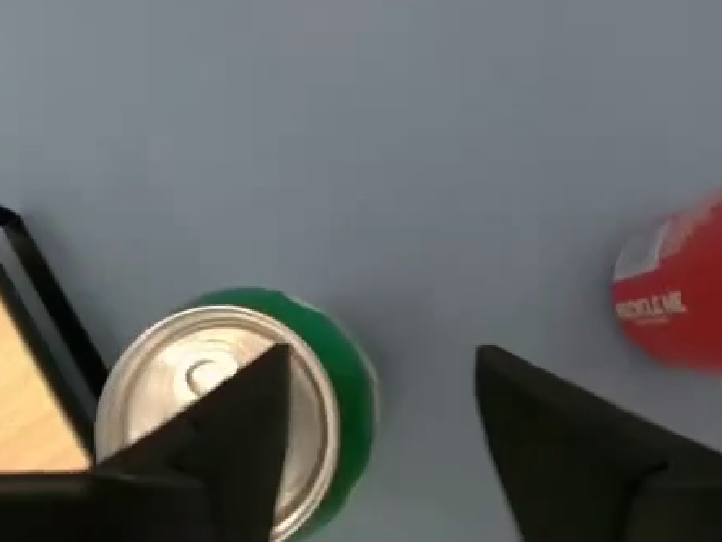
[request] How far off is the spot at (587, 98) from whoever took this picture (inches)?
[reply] The camera sees the spot at (587, 98) at a depth of 9.8 in.
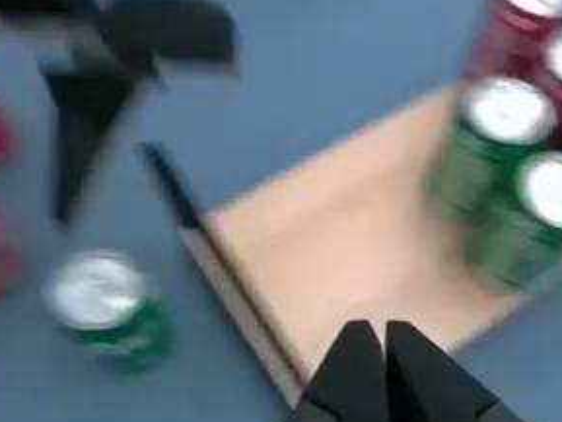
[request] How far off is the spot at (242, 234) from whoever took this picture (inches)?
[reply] The camera sees the spot at (242, 234) at a depth of 20.1 in.
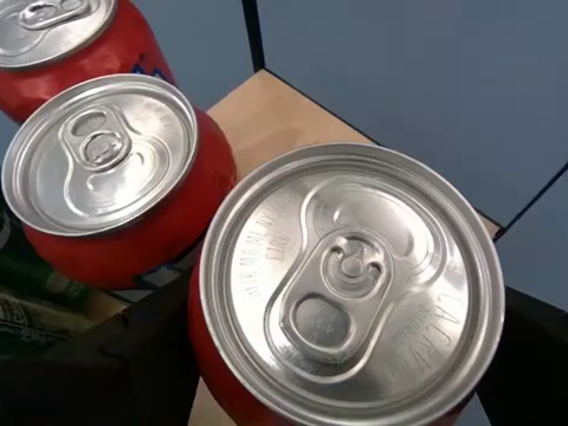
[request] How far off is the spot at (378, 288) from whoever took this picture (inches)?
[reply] The camera sees the spot at (378, 288) at a depth of 2.7 in.
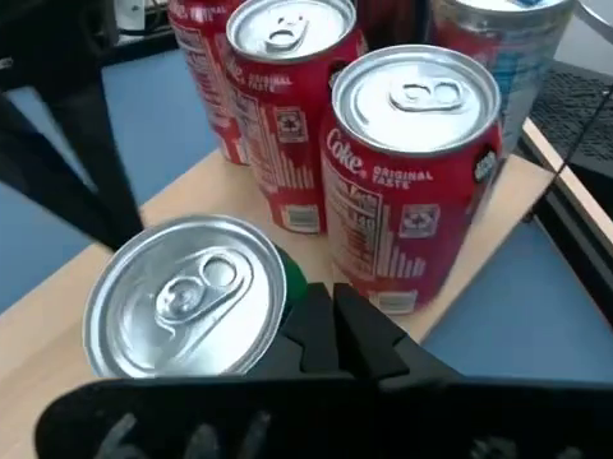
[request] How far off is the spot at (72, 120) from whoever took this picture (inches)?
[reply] The camera sees the spot at (72, 120) at a depth of 4.8 in.
